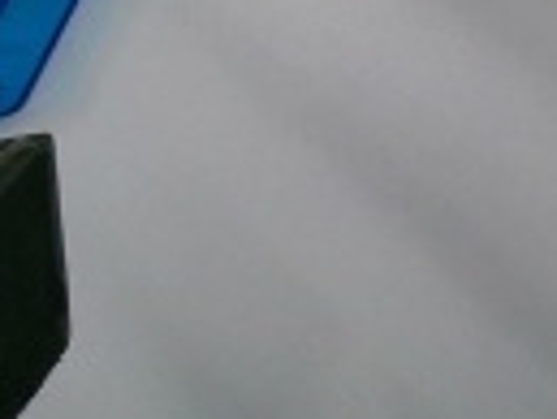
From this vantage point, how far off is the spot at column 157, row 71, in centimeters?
19.6 centimeters
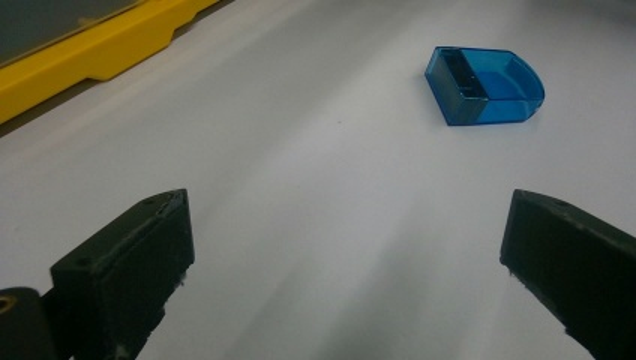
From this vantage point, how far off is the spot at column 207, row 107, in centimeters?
19.5 centimeters
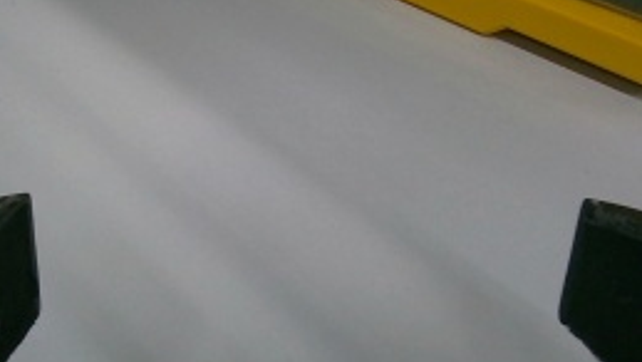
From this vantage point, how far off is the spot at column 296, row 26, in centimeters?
24.9 centimeters
